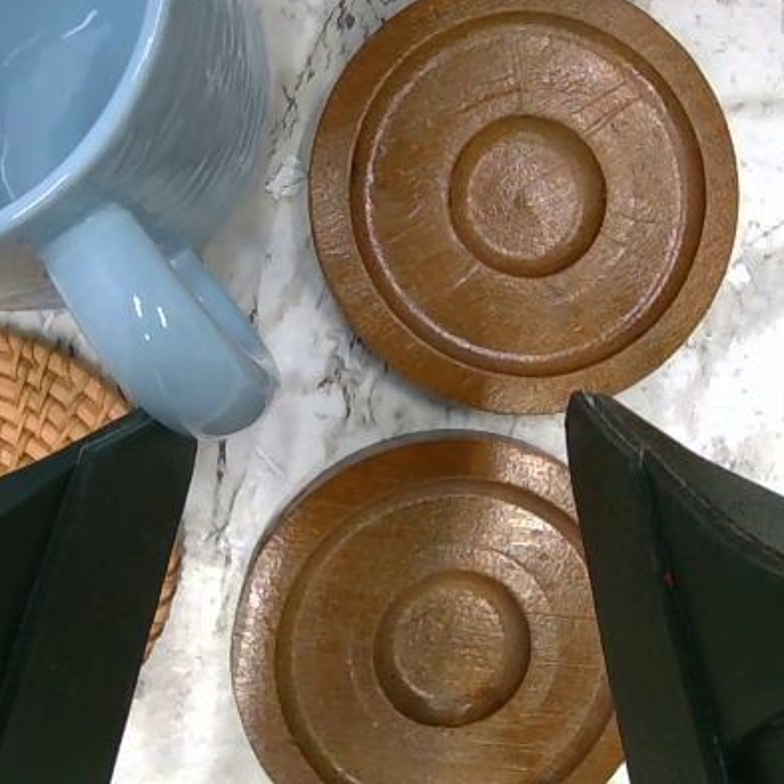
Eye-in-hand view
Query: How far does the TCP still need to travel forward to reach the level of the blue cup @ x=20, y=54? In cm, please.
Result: 8.1cm
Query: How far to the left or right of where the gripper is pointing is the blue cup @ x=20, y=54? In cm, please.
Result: left by 8.4cm
